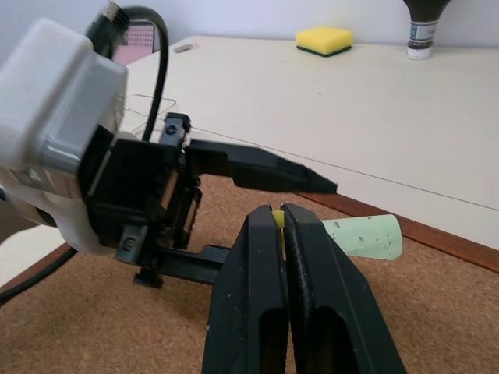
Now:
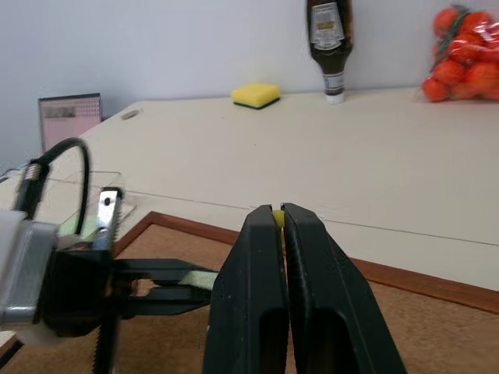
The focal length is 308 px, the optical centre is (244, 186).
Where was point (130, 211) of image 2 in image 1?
hidden
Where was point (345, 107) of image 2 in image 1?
[430, 64]
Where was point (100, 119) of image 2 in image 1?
[153, 50]
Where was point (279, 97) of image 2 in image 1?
[351, 46]
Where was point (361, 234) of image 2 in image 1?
[442, 205]
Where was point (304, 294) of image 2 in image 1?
on the gripper
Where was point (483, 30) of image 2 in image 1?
out of view
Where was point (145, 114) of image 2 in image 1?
[200, 49]
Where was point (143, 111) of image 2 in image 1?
[197, 46]
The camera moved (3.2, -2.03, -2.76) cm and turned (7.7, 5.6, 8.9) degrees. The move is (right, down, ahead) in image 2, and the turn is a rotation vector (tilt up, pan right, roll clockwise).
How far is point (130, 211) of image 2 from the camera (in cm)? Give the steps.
Match in image 1: hidden, so can't triangulate
Depth by eye ≈ 42.5 cm
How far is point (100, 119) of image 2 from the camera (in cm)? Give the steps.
Match in image 1: (153, 50)
Lens distortion: small
Without the rotation = (153, 50) rotated by (-7.7, -5.6, -8.9) degrees = (107, 110)
Parallax in y = 110 - 119 = -9 px, too small to triangulate
Depth by eye ≈ 93.2 cm
